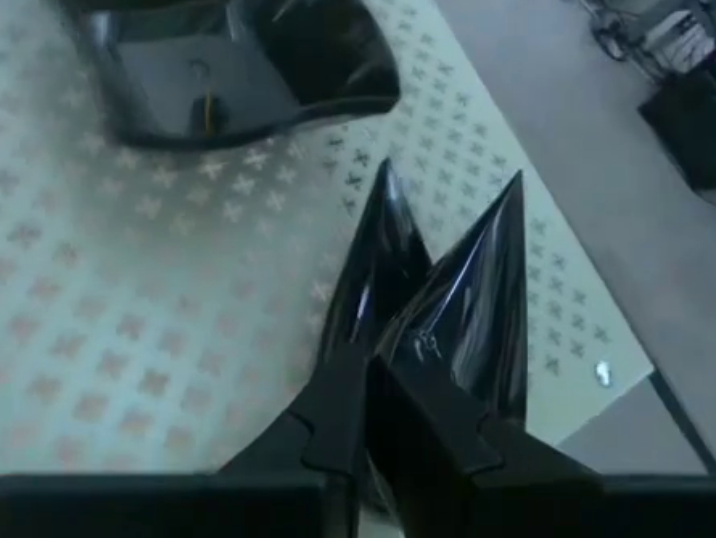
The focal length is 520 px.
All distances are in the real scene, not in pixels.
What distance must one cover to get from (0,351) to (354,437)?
9.6cm

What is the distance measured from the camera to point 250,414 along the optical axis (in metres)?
0.14

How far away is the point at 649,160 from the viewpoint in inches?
84.55

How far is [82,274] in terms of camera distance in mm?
131

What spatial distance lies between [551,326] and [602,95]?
2296 mm

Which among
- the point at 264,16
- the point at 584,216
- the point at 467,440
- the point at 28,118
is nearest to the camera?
the point at 467,440

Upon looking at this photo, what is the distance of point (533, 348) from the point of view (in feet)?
0.62

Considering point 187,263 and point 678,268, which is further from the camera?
point 678,268

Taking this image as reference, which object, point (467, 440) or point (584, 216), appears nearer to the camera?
point (467, 440)

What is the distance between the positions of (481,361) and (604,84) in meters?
2.44

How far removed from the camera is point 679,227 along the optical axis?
2056mm

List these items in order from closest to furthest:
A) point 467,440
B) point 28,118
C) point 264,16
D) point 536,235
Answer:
point 467,440, point 28,118, point 264,16, point 536,235

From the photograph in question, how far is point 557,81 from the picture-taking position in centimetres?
208.6

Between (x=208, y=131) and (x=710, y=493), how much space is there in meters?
0.13

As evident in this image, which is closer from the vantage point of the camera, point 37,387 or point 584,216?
point 37,387

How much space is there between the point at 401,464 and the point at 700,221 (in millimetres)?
2457

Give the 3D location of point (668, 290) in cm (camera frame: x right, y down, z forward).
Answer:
(107.2, 7.7, 187.8)

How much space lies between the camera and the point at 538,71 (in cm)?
205.2

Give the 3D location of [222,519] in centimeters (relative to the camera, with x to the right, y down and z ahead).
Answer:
(-0.9, 1.7, 3.5)

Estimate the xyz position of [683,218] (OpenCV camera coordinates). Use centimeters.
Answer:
(124.4, -19.3, 209.1)

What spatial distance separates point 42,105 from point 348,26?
9.4 cm

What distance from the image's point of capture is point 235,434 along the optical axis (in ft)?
0.43

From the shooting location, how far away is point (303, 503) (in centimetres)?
3.5
